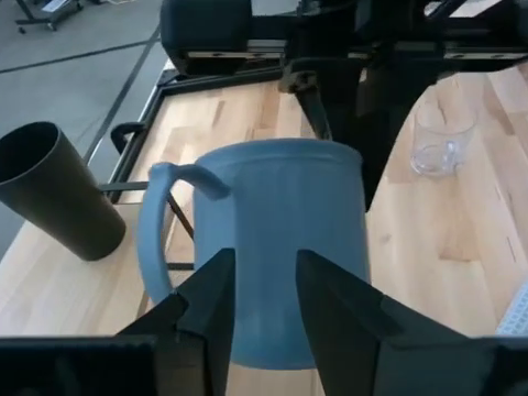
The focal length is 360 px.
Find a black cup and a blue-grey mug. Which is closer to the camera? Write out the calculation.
Black cup: pixel (31, 172), depth ≈ 26.9 cm
Blue-grey mug: pixel (278, 202), depth ≈ 13.9 cm
Comparison: 13.9 < 26.9
Closer: blue-grey mug
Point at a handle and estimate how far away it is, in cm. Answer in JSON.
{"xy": [166, 172], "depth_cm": 12.5}
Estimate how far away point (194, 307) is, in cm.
6.9
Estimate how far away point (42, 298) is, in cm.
35.1
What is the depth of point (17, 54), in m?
3.671
